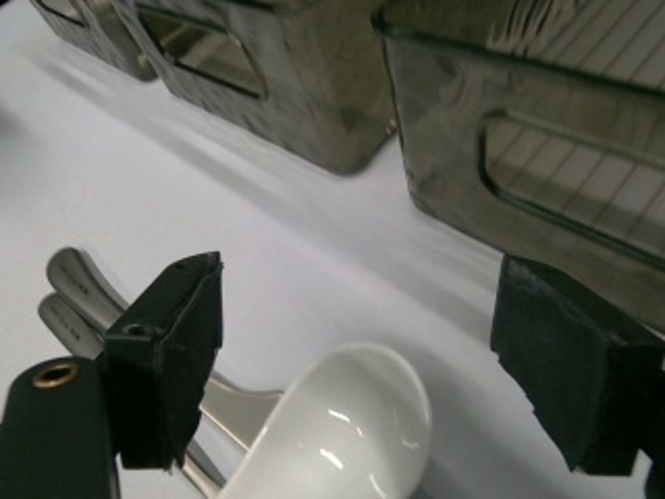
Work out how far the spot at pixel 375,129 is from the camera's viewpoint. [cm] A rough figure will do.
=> Maybe 19 centimetres.
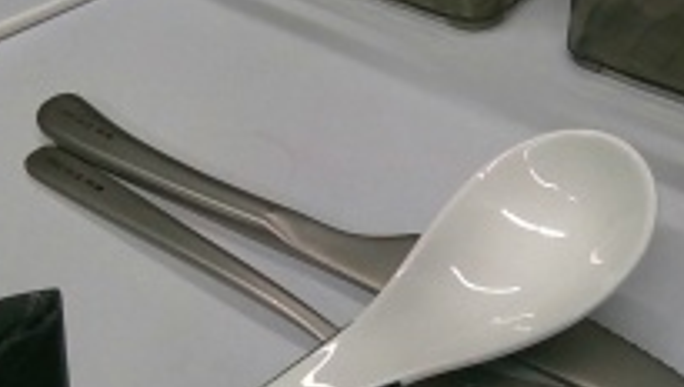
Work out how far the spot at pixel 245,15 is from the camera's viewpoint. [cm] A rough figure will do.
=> Maybe 27 centimetres.
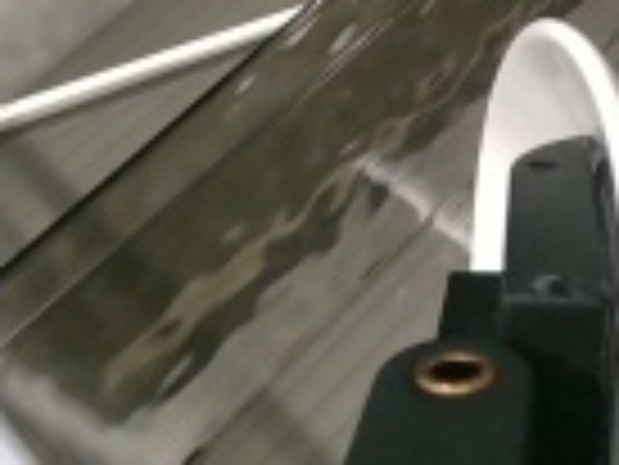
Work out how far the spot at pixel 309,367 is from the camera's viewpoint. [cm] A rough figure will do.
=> Maybe 29 centimetres.
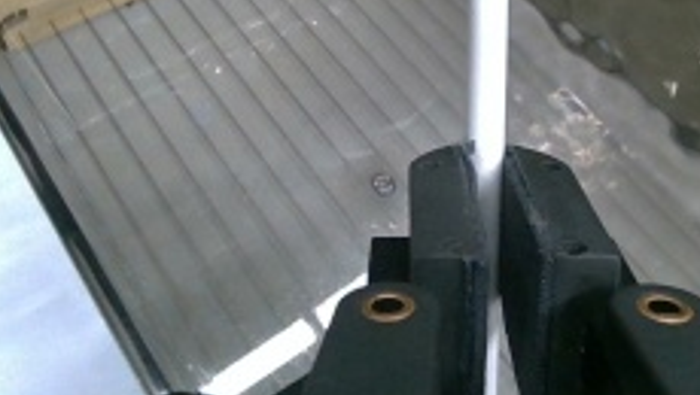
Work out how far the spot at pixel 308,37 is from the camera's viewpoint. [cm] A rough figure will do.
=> Maybe 24 centimetres.
